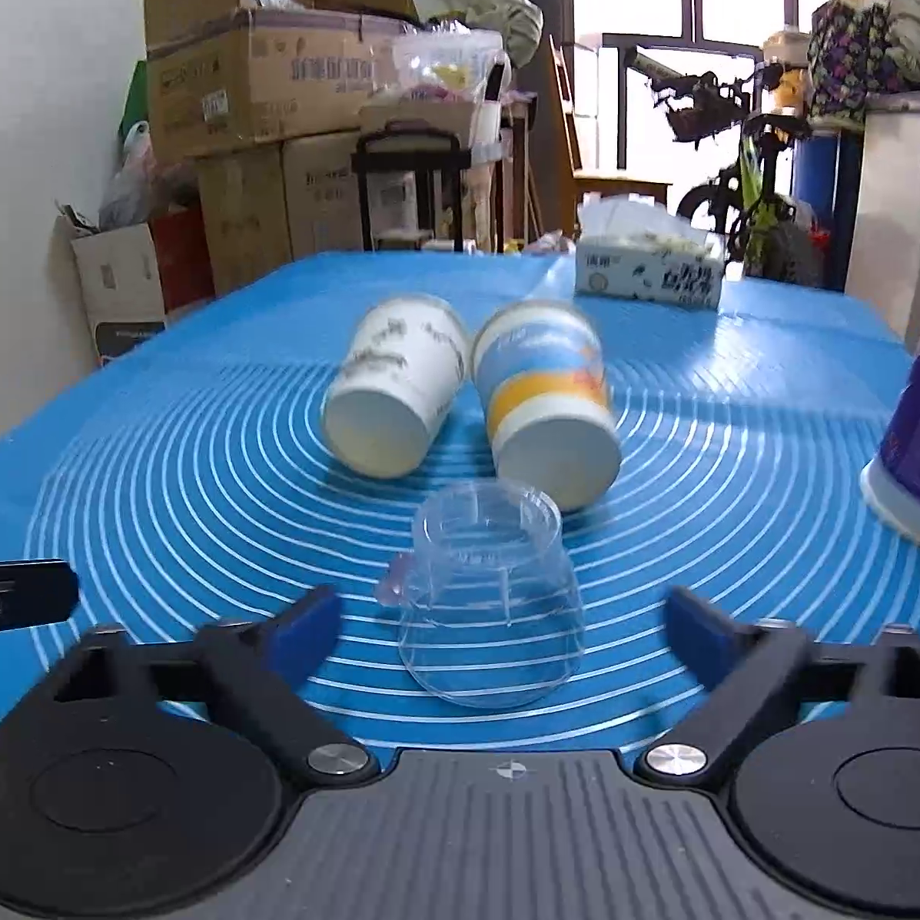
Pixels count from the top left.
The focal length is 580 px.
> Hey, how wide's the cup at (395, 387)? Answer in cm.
5.4 cm
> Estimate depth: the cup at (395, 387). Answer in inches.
9.4 in
